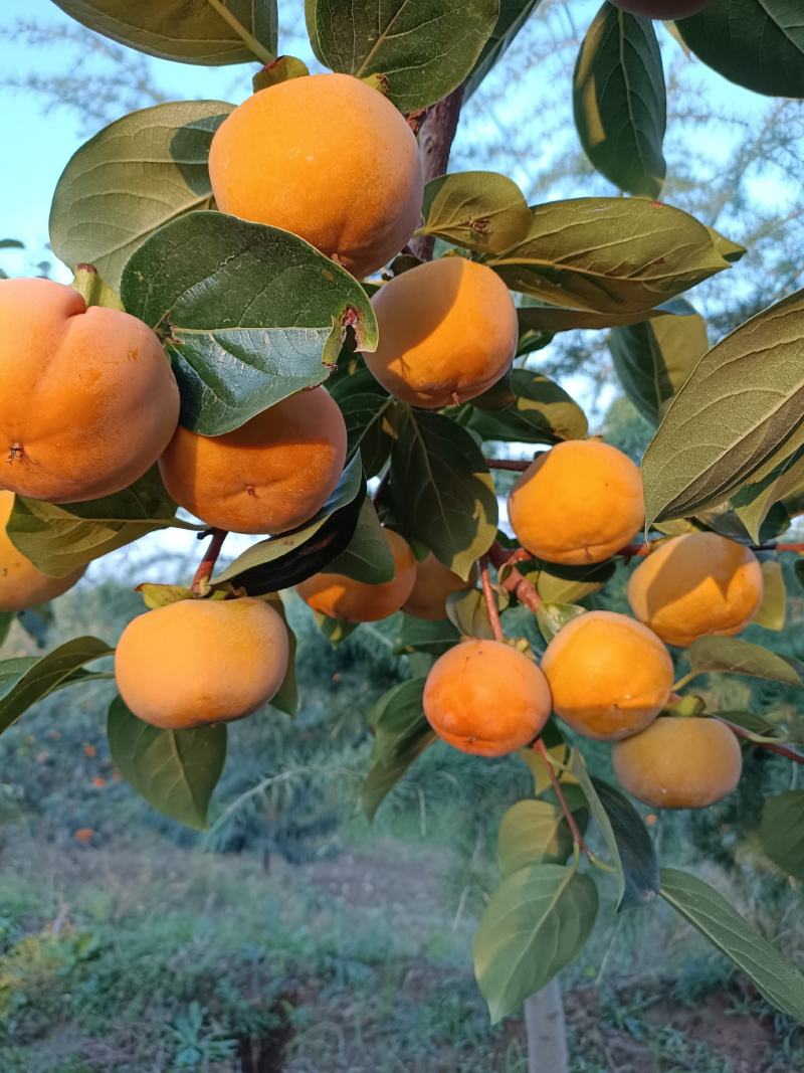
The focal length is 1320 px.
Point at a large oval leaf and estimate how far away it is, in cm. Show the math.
Location: (242, 314)
Endpoints: (125, 271), (369, 350)
Size in the image = √((369 - 125)² + (350 - 271)²) = 256 px
Physical size ≈ 8.4 cm
Depth = focal length × physical size / size in the image = 1320 × 8.4 / 256 = 43.3 cm
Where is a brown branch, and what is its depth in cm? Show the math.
Location: (436, 153)
Endpoints: (419, 257), (447, 95)
Size in the image = √((447 - 419)² + (257 - 95)²) = 164 px
Physical size ≈ 8.2 cm
Depth = focal length × physical size / size in the image = 1320 × 8.2 / 164 = 66.0 cm
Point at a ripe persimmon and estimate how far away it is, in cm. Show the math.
Location: (485, 698)
Endpoints: (426, 684), (549, 713)
Size in the image = √((549 - 426)² + (713 - 684)²) = 126 px
Physical size ≈ 6.3 cm
Depth = focal length × physical size / size in the image = 1320 × 6.3 / 126 = 66.0 cm
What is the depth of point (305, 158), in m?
0.45
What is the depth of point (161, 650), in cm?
53.9
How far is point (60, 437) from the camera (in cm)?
42.5
